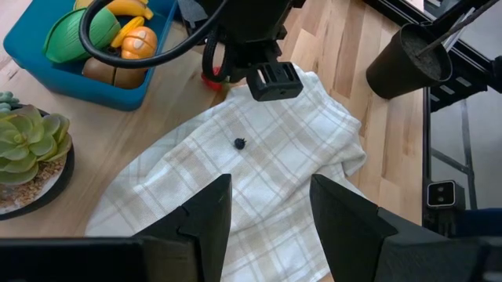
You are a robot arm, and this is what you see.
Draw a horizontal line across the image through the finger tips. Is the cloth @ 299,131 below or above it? Above
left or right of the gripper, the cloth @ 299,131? Right
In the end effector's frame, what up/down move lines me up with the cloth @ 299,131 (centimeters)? Down by 5.9 centimeters
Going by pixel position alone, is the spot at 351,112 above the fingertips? Yes
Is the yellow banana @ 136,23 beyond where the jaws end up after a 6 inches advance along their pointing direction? Yes
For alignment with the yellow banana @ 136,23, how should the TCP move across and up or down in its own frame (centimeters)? Left by 17.1 centimeters, up by 9.3 centimeters
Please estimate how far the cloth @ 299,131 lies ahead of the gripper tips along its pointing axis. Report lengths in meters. 0.269 meters
